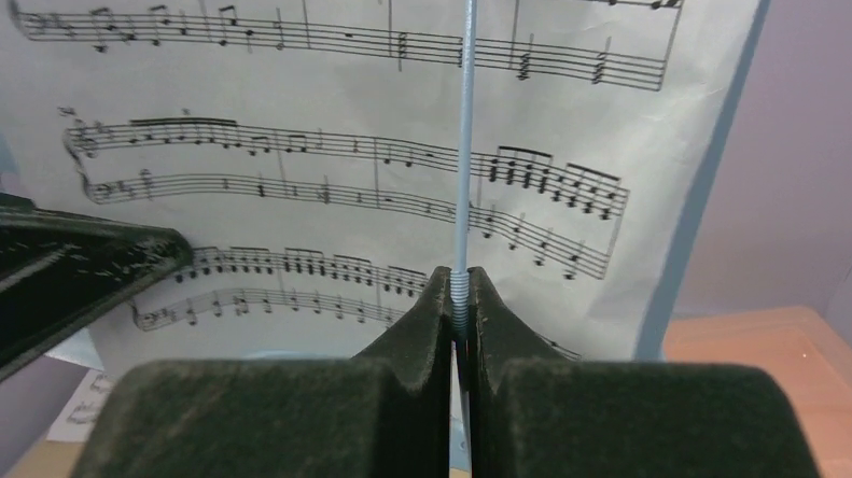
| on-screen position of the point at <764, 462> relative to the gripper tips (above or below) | below |
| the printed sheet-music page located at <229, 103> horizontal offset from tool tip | 7.6 cm to the left |
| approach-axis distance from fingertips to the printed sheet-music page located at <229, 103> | 4.5 cm |
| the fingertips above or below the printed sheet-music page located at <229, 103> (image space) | below |
